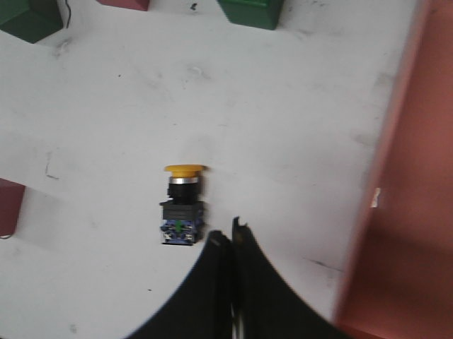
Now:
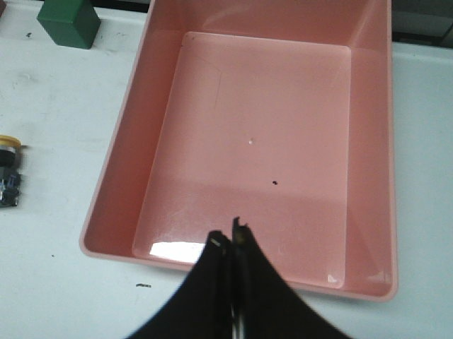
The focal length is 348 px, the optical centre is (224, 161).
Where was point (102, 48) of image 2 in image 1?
[292, 28]
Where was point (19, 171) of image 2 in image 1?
[201, 197]
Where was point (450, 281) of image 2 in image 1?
out of view
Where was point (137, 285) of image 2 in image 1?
out of view
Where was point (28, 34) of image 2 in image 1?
[193, 6]
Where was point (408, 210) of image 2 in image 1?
out of view
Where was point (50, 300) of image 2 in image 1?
out of view
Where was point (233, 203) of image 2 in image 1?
out of view
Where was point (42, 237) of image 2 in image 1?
hidden
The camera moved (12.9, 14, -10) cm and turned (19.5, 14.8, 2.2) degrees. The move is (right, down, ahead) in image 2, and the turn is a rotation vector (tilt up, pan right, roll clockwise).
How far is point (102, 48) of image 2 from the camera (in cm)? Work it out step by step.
Match in image 1: (292, 28)
Lens distortion: small
Without the rotation = (292, 28) rotated by (-19.5, -14.8, -2.2) degrees = (196, 153)
Parallax in y = 153 - 48 = 105 px
Pixels from centre = 153 - 161 = -8 px
Depth = (focal length × move down - pixels from centre × move ahead) / parallax = (348 × 14 - (-8) × (-10)) / 105 = (4872 - 80) / 105 = 4792 / 105 = 45.6 cm
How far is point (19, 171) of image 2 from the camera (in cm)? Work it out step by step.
Match in image 1: (201, 197)
Lens distortion: small
Without the rotation = (201, 197) rotated by (-19.5, -14.8, -2.2) degrees = (103, 336)
Parallax in y = 336 - 171 = 165 px
Pixels from centre = 336 - 161 = 175 px
Depth = (focal length × move down - pixels from centre × move ahead) / parallax = (348 × 14 - 175 × (-10)) / 165 = (4872 - (-1750)) / 165 = 6622 / 165 = 40.1 cm
